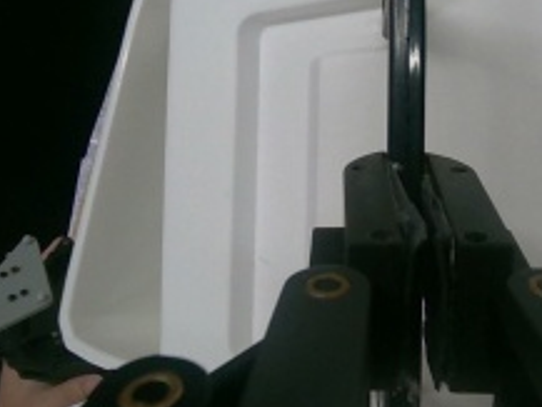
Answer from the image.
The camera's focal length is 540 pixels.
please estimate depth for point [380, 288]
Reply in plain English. Point [380, 288] sits 8.0 cm from the camera.
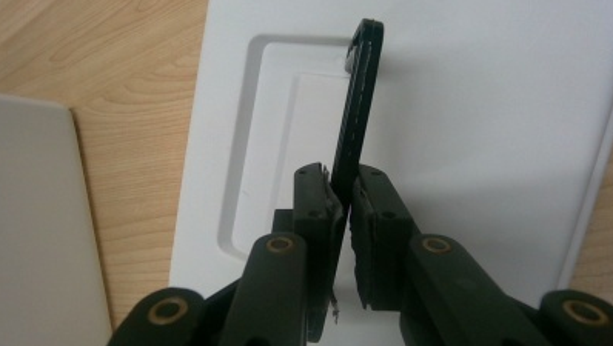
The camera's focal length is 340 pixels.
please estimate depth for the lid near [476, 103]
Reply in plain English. The lid near [476, 103] sits 12.1 cm from the camera.
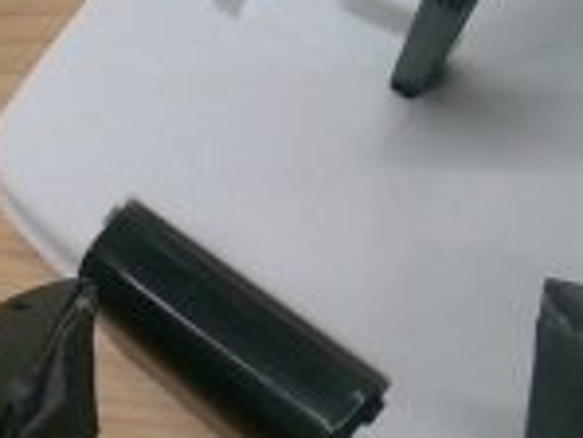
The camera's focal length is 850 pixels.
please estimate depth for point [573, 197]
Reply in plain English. Point [573, 197] sits 14.1 cm from the camera.
